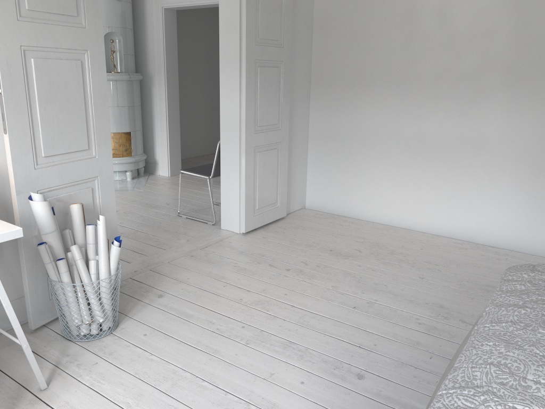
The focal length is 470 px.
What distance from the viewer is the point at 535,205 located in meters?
3.82

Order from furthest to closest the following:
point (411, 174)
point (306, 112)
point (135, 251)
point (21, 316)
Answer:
point (306, 112) → point (411, 174) → point (135, 251) → point (21, 316)

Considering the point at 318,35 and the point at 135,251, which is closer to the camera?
the point at 135,251

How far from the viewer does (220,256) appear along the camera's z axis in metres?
3.68

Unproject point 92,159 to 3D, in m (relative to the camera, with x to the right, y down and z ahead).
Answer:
(-1.05, -0.25, 2.76)

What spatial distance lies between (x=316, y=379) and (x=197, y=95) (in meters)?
6.23

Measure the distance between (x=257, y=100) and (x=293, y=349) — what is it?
225cm

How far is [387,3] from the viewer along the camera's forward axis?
4157 mm

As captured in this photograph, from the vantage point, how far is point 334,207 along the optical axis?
4.90 metres

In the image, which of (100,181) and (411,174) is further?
(411,174)

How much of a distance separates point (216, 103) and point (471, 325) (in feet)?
20.6

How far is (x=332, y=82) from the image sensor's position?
182 inches

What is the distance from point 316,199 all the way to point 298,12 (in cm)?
185

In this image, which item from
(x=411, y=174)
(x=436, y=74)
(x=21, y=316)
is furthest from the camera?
(x=411, y=174)

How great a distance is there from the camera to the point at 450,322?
9.05ft

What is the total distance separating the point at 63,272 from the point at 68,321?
0.26 metres

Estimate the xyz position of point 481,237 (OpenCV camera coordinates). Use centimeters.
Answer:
(182, 30, 411)

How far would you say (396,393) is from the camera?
214 centimetres

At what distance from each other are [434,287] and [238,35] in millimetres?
2420

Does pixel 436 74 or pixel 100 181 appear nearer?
pixel 100 181

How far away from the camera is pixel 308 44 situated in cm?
461

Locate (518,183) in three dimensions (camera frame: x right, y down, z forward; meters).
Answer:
(2.01, -0.16, 3.86)

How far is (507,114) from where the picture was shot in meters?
3.80
